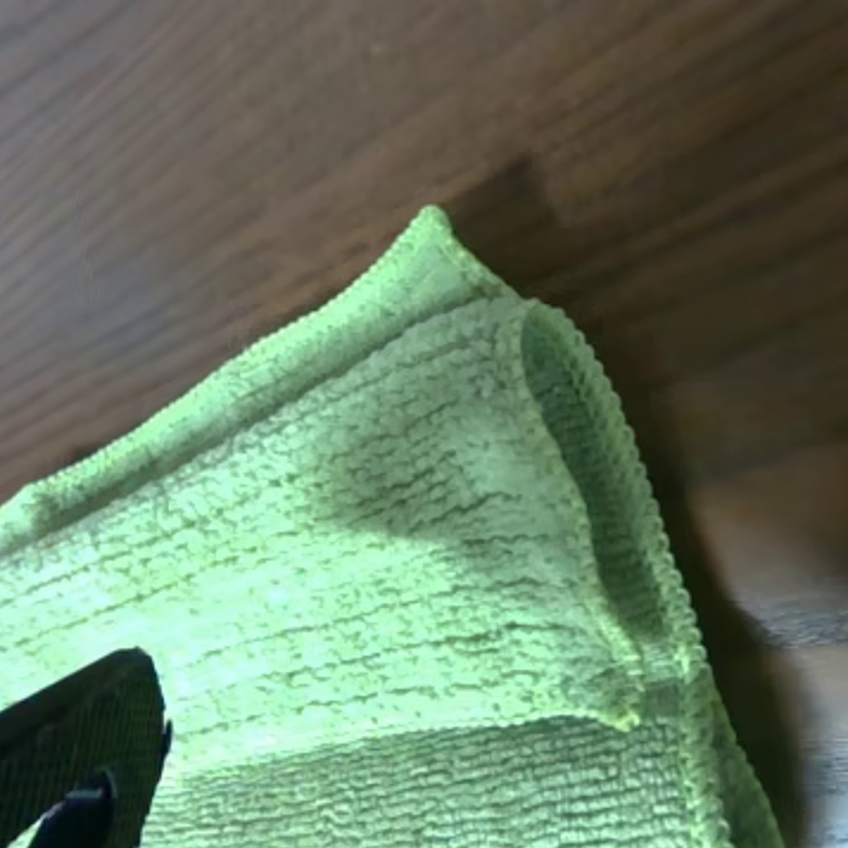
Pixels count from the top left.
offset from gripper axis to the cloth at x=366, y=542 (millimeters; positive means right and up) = (-26, 0)
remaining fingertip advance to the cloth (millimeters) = 36
